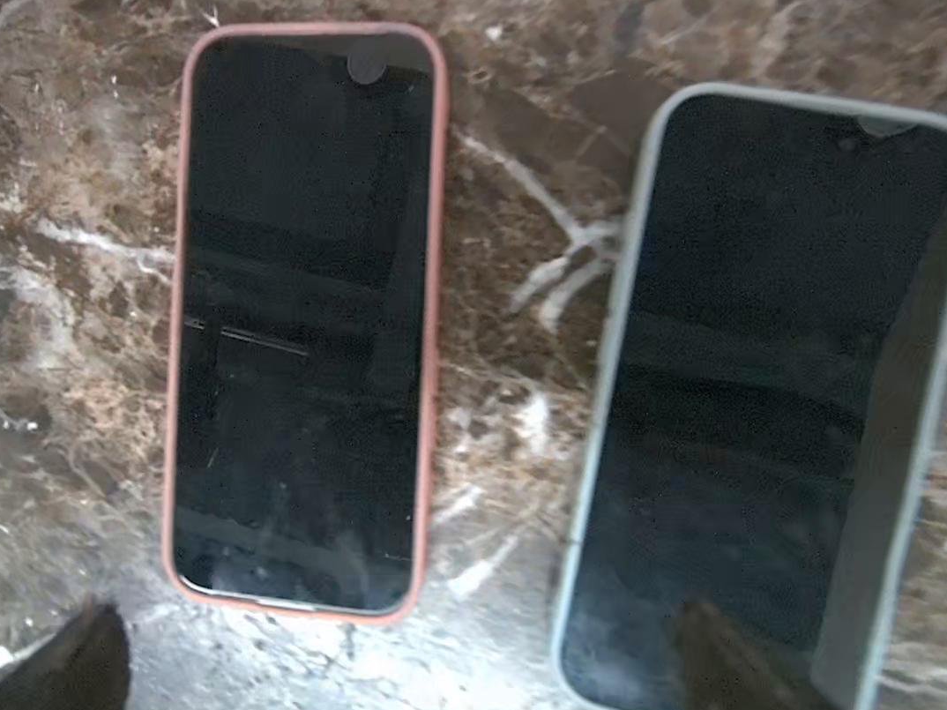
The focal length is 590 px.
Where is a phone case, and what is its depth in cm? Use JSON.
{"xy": [317, 26], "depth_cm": 16.3}
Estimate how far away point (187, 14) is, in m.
0.178
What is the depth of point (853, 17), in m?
0.149
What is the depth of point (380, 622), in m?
0.160
